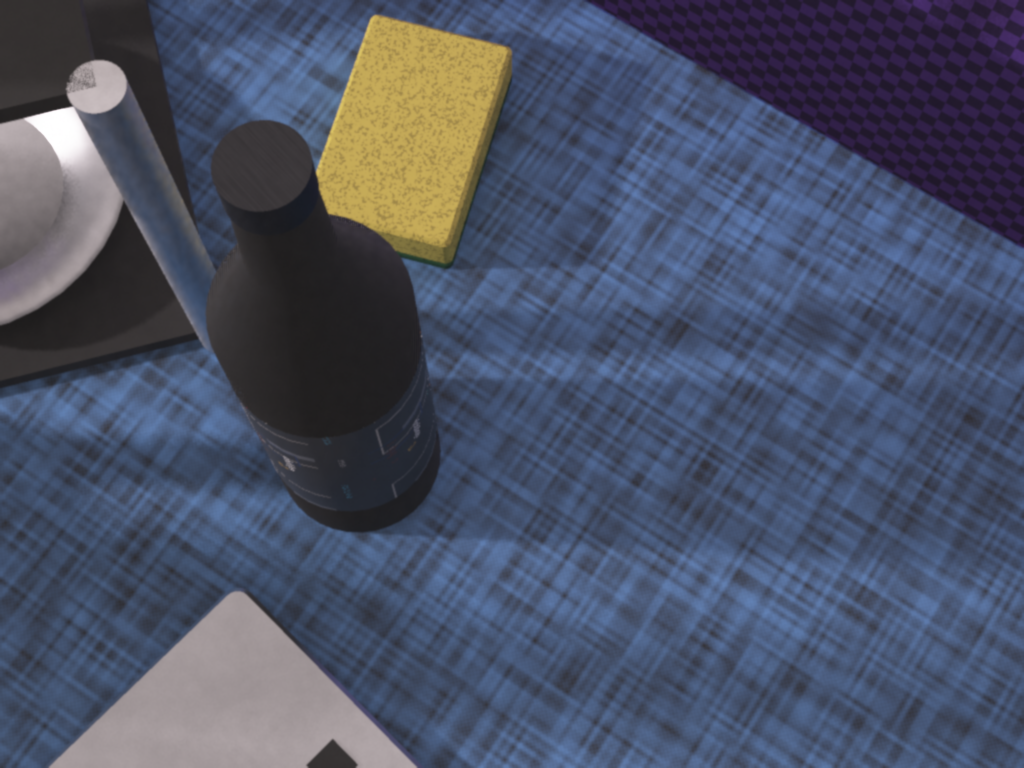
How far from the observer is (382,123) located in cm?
78.7

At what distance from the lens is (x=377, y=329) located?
22.27 inches

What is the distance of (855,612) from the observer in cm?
73.8

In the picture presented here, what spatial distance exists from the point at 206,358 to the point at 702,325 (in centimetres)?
23.9

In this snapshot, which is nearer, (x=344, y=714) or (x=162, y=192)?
(x=162, y=192)

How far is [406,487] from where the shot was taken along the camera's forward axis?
0.713 m

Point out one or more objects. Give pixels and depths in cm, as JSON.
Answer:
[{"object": "sponge", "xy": [415, 135], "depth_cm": 78.5}]

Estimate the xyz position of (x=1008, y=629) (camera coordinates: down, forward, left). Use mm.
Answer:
(111, 734, -225)

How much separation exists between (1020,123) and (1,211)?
0.593m

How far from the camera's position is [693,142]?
0.815 m

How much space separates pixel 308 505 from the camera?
72.6cm

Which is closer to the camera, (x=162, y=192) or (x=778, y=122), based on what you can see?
(x=162, y=192)

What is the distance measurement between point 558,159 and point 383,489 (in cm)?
21.2

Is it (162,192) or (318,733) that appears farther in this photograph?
(318,733)

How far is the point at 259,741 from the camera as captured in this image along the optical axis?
2.327 feet

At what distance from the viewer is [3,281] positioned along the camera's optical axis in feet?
2.542

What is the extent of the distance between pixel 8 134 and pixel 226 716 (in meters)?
0.311

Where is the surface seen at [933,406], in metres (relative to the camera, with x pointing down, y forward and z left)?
(0.011, 0.769, -0.200)
